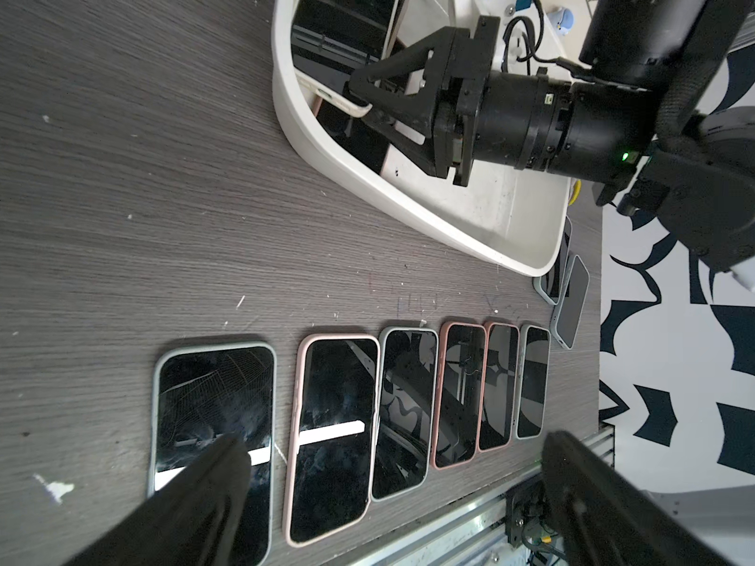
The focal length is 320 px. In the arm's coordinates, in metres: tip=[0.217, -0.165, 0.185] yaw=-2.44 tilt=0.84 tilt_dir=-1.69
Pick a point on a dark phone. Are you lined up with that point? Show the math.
Dark phone: at (411, 345)
Spot straight below the gripper: (239, 362)
Gap right in the image: about 0.161 m
Gap up in the image: about -0.003 m
Image right, in the arm's axes = (cos(yaw), sin(yaw)) = (cos(-2.44), sin(-2.44)) = (-0.764, -0.645)
Image up, in the arm's axes = (-sin(yaw), cos(yaw)) = (0.645, -0.764)
Move = gap right * image right + gap up * image up = 0.161 * (-0.764, -0.645) + (-0.003) * (0.645, -0.764) = (-0.125, -0.102) m
Target = tip + move = (0.217, -0.165) + (-0.125, -0.102) = (0.092, -0.267) m
Distance to move = sqrt((-0.125)^2 + (-0.102)^2) = 0.161 m
Lined up (within 0.02 m)? 0.161 >= 0.02, so no
